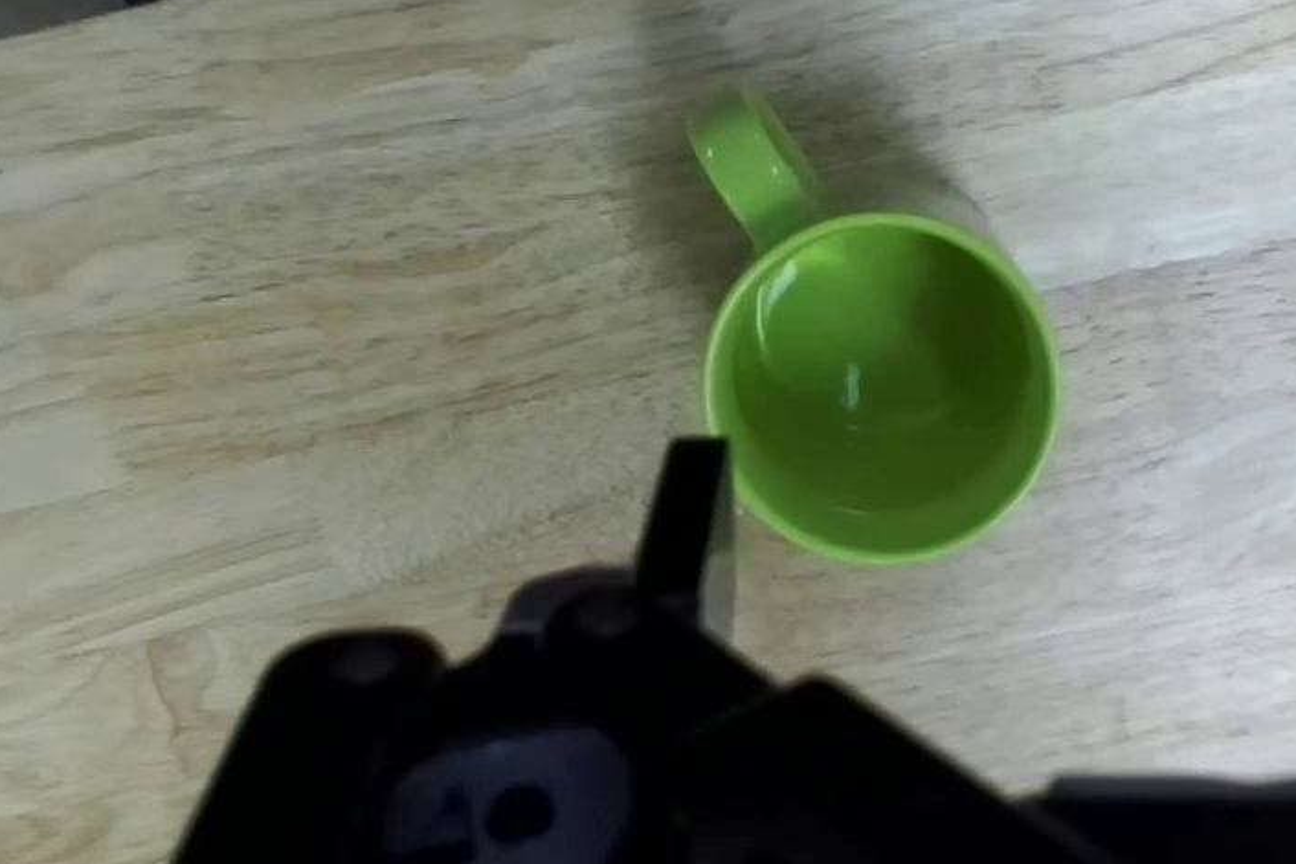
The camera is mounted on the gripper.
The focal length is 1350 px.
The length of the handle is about 4 cm.
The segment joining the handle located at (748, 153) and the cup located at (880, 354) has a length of 10 cm.
